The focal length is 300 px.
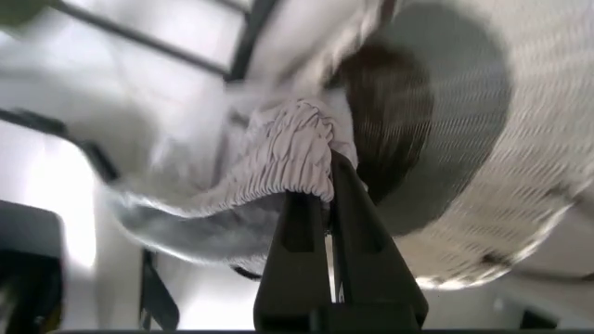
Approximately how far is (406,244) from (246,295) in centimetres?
43.2

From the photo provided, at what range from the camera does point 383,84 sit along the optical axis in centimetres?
65.9

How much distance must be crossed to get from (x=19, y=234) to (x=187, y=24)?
18.32 inches

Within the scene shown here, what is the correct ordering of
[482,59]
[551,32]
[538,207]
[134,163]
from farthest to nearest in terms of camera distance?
[134,163] > [482,59] > [551,32] > [538,207]

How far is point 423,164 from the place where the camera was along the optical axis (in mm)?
604

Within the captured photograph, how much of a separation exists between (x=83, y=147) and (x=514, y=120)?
0.636 meters

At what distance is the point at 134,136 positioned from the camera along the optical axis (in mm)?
597

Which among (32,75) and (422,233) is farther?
(32,75)

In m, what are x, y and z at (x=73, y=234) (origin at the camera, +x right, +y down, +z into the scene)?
(-0.274, 0.083, 0.368)

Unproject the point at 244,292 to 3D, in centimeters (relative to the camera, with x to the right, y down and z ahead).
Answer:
(-11.5, 29.1, 69.3)

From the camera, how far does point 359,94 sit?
701 mm

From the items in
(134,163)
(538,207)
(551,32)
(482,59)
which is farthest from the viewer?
(134,163)

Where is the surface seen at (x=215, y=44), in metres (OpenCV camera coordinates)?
(-0.165, -0.259, 0.628)

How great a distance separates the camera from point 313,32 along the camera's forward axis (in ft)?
2.277

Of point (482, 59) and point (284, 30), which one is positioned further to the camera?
point (284, 30)

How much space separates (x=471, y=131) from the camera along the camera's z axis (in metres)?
0.545

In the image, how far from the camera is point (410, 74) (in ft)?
2.011

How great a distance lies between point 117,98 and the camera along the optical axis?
58.3 cm

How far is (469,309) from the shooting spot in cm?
91.6

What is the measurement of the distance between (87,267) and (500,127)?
65.5 cm

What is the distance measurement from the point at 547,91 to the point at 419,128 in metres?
0.228

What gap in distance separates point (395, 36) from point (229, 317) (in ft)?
2.244
